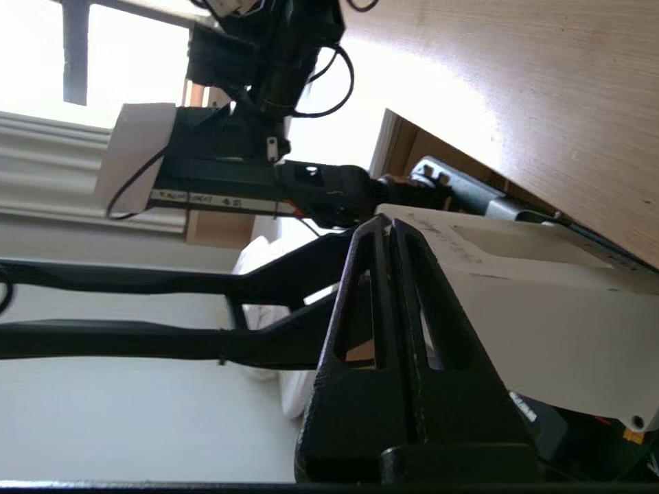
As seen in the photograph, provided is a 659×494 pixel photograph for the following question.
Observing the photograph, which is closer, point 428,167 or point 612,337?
point 612,337

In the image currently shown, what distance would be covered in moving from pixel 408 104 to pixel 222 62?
25.4cm

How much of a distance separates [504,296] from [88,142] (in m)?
2.433

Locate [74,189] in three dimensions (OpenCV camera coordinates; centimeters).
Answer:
(-131.8, -29.7, 234.1)

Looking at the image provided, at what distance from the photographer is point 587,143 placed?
34.7cm

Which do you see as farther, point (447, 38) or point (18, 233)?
point (18, 233)

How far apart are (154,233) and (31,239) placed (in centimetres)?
60.7

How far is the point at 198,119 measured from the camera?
1.848 ft

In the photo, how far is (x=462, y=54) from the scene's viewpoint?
1.617ft

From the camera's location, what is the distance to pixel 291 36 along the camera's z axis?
494 millimetres

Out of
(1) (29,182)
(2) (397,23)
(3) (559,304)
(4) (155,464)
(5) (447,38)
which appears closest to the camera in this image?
(3) (559,304)

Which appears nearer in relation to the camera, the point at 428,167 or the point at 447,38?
the point at 447,38

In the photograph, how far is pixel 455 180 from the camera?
64.1 cm

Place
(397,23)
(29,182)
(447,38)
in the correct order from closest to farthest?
(447,38) → (397,23) → (29,182)

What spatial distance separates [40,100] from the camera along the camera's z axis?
219.5 centimetres

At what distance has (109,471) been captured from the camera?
1544mm

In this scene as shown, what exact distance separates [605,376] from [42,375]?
189.1 cm

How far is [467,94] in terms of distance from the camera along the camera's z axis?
0.489 meters

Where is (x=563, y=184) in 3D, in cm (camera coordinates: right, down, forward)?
(20.3, -5.4, 37.1)

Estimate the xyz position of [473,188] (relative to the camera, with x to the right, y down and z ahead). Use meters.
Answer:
(0.200, -0.082, 0.604)

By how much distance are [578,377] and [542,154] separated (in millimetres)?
196

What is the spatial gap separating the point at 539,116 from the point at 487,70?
95mm

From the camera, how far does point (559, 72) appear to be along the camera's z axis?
1.199 feet
